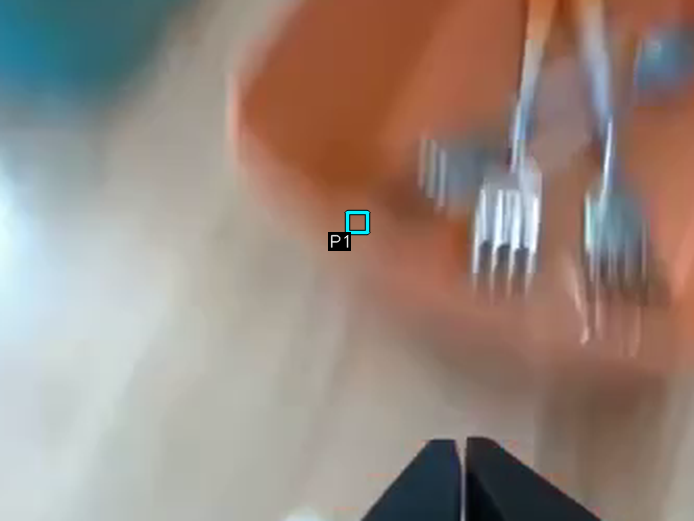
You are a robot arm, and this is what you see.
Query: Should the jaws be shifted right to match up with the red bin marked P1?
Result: no
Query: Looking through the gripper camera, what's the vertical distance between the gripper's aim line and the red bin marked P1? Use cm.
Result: up 1.8 centimeters
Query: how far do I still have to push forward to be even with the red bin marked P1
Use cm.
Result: 14.2 centimeters
